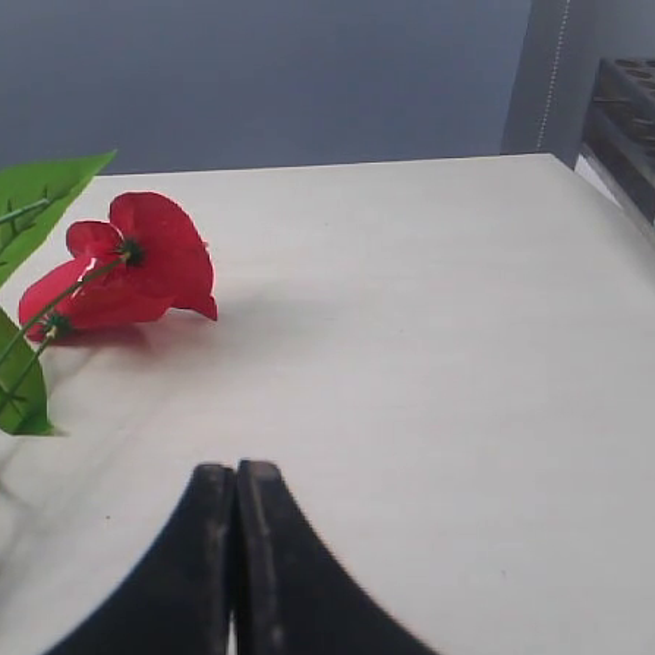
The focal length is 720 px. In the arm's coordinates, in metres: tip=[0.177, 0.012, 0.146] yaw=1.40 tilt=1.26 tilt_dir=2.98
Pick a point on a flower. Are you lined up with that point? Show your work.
Flower: at (126, 270)
Spot straight below the gripper: below the image
Gap right in the image: about -0.066 m
Gap up in the image: about 0.271 m
Image right, in the arm's axes = (cos(yaw), sin(yaw)) = (cos(1.40), sin(1.40)) = (0.170, 0.985)
Image up, in the arm's axes = (-sin(yaw), cos(yaw)) = (-0.985, 0.170)
Move = gap right * image right + gap up * image up = -0.066 * (0.170, 0.985) + 0.271 * (-0.985, 0.170) = (-0.278, -0.019) m
Goal = tip + move = (0.177, 0.012) + (-0.278, -0.019) = (-0.101, -0.007) m
Length of the move = sqrt((-0.278)^2 + (-0.019)^2) = 0.279 m
Lined up (within 0.02 m)? 0.279 >= 0.02, so no
